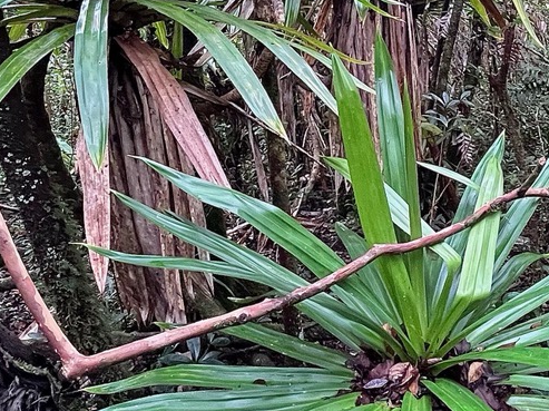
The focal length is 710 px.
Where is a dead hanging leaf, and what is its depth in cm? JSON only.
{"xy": [95, 209], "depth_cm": 152.2}
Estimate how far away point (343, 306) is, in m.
1.742
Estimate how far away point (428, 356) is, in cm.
166.5
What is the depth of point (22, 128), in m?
1.658
